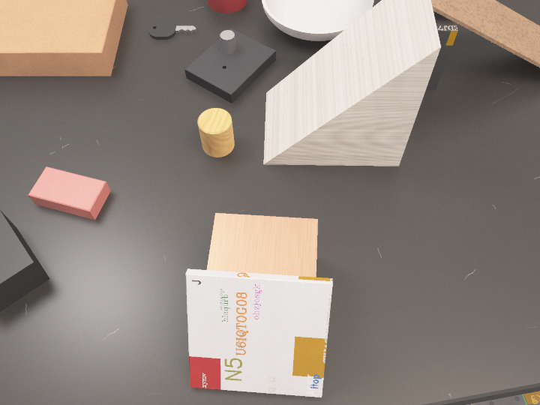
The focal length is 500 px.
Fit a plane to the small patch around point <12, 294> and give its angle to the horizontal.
~90°
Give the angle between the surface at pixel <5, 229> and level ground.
~1°
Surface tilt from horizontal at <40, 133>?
~0°
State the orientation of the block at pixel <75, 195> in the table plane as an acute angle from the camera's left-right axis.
~16°
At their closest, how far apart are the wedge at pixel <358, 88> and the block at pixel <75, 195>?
~13.1 cm
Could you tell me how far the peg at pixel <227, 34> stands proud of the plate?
~1.7 cm
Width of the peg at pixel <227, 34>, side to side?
~1.4 cm
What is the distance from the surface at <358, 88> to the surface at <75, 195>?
~23.8 cm
